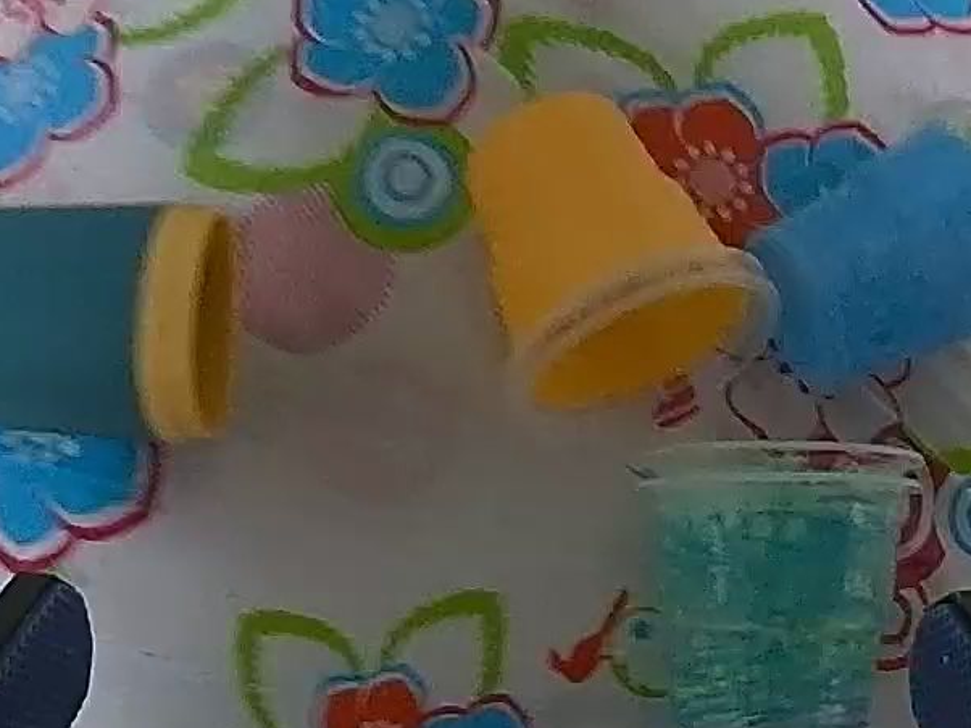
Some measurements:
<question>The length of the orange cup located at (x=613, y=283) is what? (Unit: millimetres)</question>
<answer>91</answer>
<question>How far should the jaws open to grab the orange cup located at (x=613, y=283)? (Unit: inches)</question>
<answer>2.3</answer>
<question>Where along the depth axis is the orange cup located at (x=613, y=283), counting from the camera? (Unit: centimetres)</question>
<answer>23.5</answer>
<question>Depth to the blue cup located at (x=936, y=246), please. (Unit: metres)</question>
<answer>0.259</answer>
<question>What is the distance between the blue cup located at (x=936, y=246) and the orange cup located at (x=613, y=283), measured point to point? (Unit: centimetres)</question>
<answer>9.9</answer>
